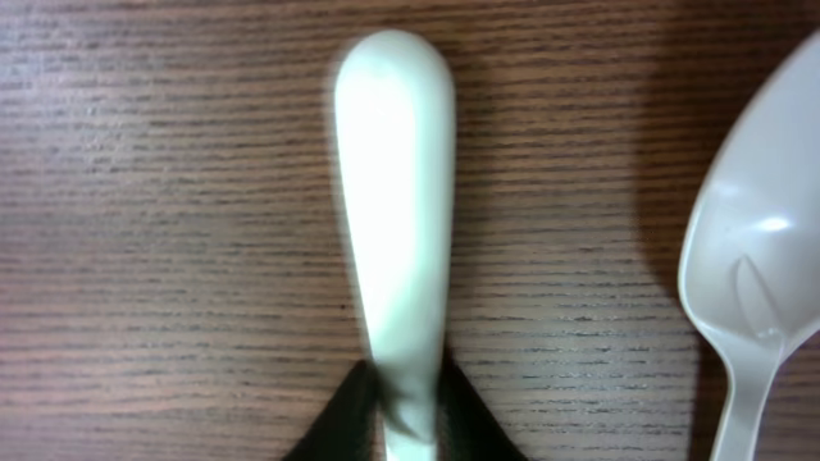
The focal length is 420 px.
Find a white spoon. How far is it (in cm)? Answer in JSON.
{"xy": [393, 82], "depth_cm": 7.1}
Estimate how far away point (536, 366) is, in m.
0.095
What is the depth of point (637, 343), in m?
0.093
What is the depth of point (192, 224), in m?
0.087
